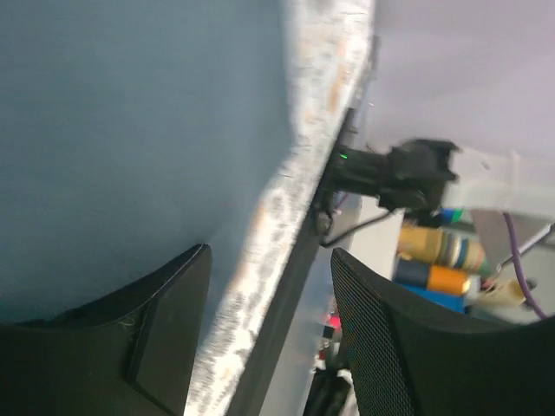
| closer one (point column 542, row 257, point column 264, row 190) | point column 264, row 190 |
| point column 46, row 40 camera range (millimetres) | 85 |
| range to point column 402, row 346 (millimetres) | 67 |
